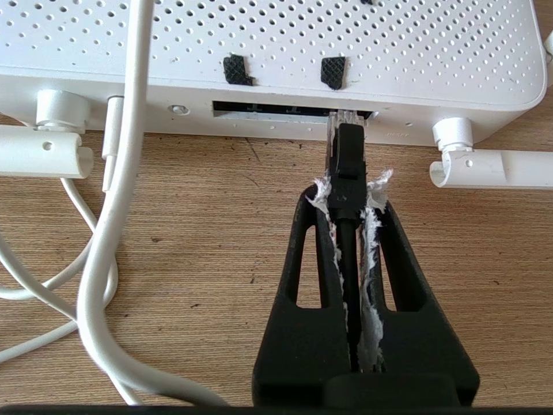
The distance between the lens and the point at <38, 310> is 12.1cm.
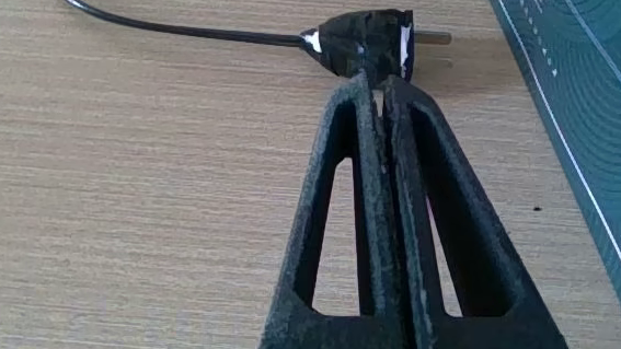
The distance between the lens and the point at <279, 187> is 25.8cm.
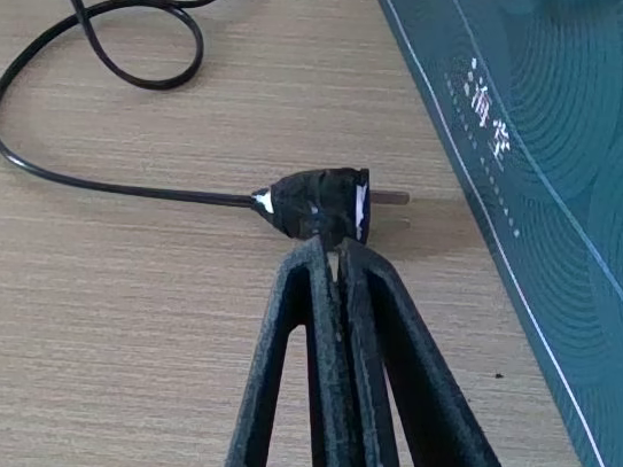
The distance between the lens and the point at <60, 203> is 29.3cm.
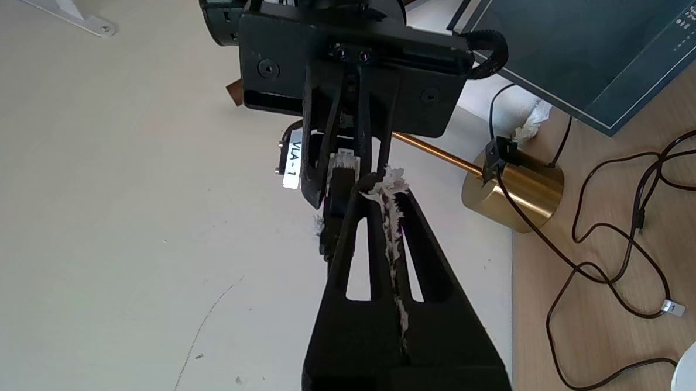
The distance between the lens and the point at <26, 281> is 38.0cm.
